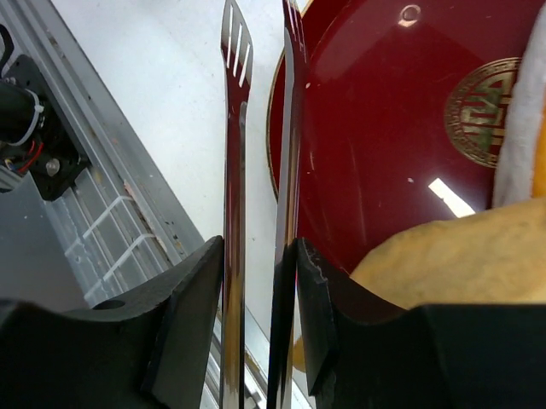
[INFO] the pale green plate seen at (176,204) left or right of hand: Not in view.
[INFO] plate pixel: (384,128)
